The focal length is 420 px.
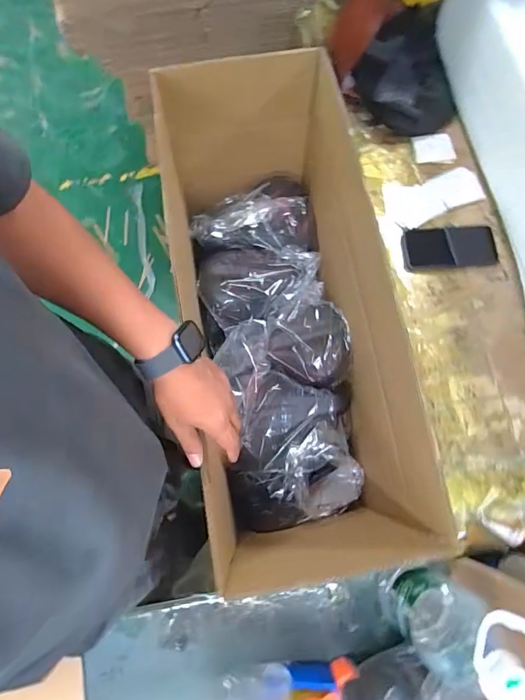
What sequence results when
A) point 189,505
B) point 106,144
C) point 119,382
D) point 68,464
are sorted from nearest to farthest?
point 68,464 → point 119,382 → point 189,505 → point 106,144

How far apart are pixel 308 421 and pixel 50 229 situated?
0.591 m

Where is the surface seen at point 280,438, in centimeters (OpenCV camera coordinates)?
(3.5, 17.2, 82.5)

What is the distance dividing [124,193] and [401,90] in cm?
122.8

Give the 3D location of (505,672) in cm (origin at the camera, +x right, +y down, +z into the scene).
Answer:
(23.5, 31.3, 41.1)

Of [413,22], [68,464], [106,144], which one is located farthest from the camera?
[106,144]

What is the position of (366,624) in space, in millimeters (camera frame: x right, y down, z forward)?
(157, 415, 639)

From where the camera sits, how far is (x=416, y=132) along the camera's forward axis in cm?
81.4

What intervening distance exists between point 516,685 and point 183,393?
1.387 ft

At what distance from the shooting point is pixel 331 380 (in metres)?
0.848

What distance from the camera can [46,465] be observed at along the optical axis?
240mm

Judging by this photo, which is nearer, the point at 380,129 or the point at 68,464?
the point at 68,464

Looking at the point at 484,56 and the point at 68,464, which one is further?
the point at 484,56

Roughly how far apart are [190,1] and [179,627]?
116.1cm

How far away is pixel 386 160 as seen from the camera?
80.4cm

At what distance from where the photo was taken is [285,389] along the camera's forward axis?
0.833 metres

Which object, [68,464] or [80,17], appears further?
[80,17]

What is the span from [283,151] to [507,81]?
1.490 feet

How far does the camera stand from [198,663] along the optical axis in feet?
2.199

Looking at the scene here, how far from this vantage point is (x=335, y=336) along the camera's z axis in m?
0.863

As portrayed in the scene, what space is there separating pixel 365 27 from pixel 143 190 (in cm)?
103.9

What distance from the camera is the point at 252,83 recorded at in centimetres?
76.3

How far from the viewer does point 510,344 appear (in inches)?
28.38
